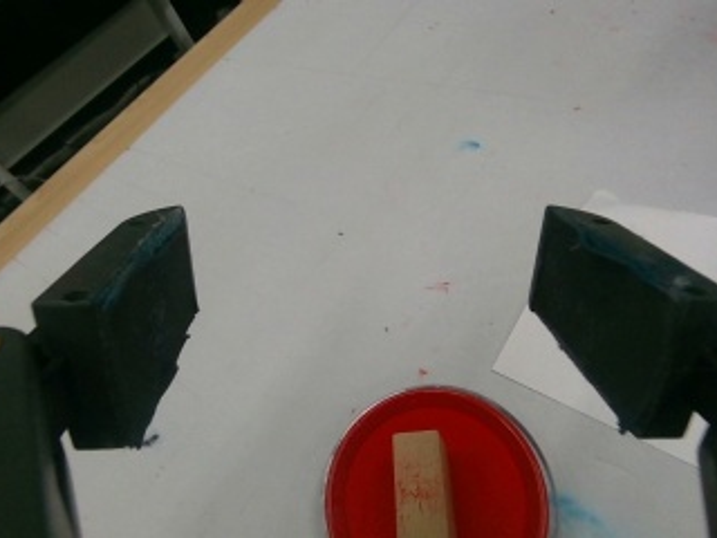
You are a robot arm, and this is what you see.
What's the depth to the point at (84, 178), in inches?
Somewhere near 16.1 inches.
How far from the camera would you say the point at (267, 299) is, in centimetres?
About 25.8 centimetres.
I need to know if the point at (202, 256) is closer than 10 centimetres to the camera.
No
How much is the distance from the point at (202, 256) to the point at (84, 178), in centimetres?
I'd say 19.9 centimetres.
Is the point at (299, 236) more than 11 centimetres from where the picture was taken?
Yes
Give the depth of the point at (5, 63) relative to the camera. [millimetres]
Close to 1346 millimetres.
